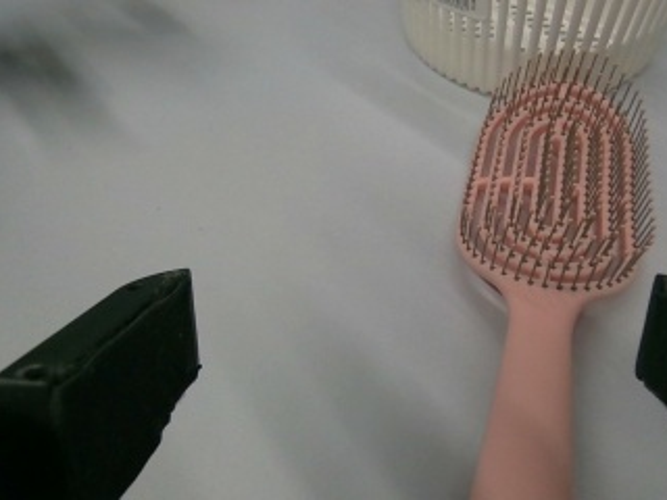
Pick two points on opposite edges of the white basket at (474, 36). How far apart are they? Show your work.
Actual size ~ 12.5 cm
Edge pixels: (413, 46), (655, 46)
Size in pixels = 655 - 413 = 242 px
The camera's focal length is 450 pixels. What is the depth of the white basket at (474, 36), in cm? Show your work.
Distance from the camera = focal length * actual size / size in pixels = 450 * 12.5 / 242 = 23.2 cm
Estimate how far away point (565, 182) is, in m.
0.193
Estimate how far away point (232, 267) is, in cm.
20.2
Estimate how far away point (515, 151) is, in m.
0.213
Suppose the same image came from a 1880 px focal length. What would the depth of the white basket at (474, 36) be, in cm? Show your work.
Distance from the camera = focal length * actual size / size in pixels = 1880 * 12.5 / 242 = 97.1 cm
